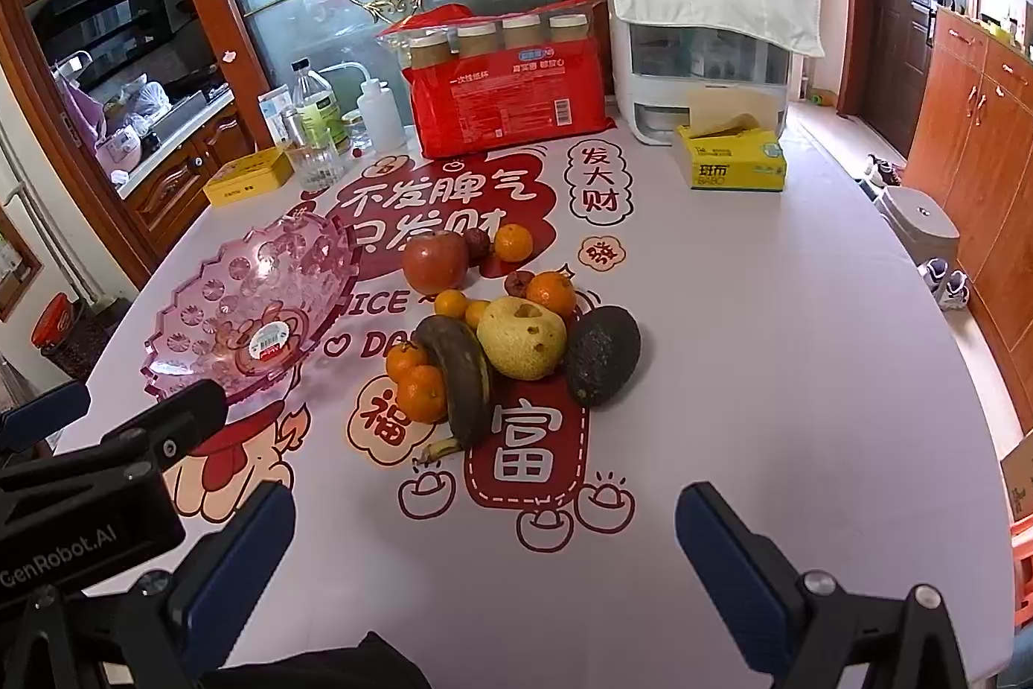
How wide is the avocado at 605,341 from the gripper's point of view?
Roughly 5.5 cm.
Can u tell how long the avocado at 605,341 is
Roughly 7.8 cm.
Quick check: how far is the avocado at 605,341 from the dark bruised banana at 444,338?
Roughly 12.4 cm.
Which sits closer to the camera, the dark bruised banana at 444,338 or the red apple at 436,257, in this frame?
The dark bruised banana.
